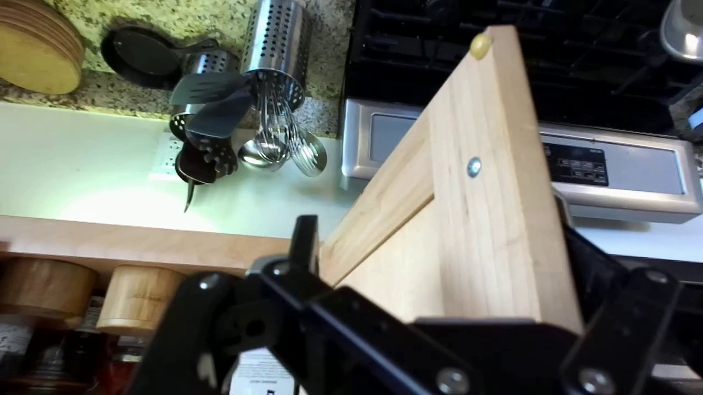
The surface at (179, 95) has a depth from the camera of 22.5 inches.
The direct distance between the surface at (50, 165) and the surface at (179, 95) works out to 16.7 inches.
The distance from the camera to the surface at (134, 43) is 31.8 inches.
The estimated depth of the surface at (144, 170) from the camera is 32.2 inches.
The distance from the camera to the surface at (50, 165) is 31.3 inches.
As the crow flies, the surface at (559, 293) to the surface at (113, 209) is 33.0 inches.
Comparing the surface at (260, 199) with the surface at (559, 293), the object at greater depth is the surface at (260, 199).
